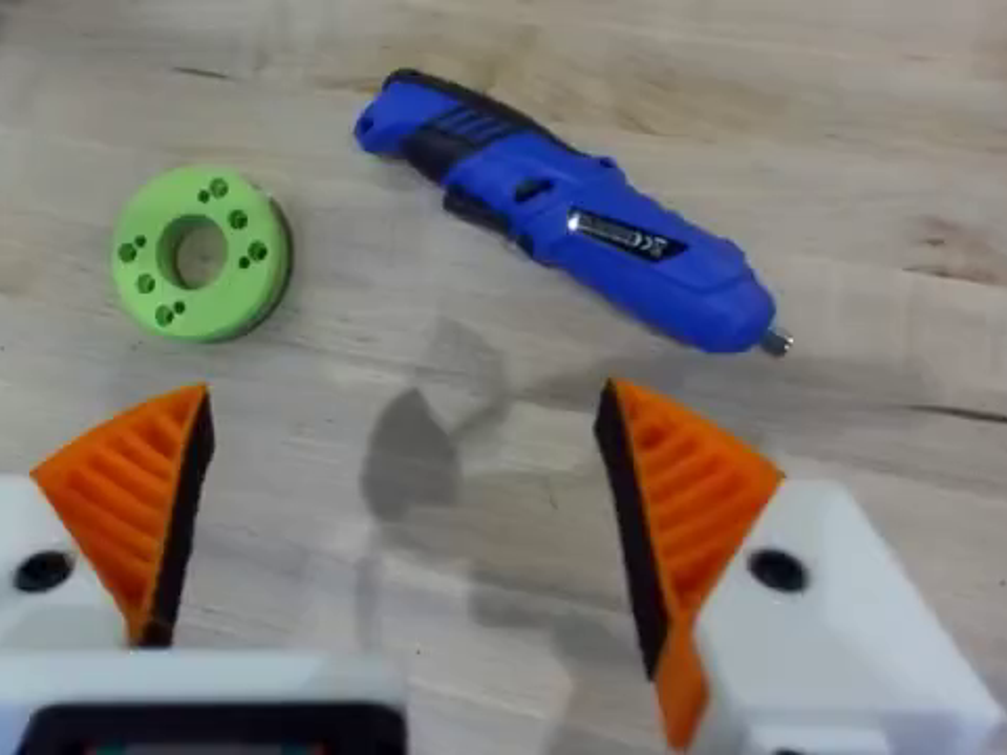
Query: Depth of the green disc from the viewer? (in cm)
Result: 38.4 cm
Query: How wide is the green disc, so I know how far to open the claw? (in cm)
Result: 9.2 cm
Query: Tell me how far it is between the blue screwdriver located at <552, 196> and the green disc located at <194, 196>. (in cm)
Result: 17.7 cm
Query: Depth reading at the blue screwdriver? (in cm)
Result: 33.5 cm
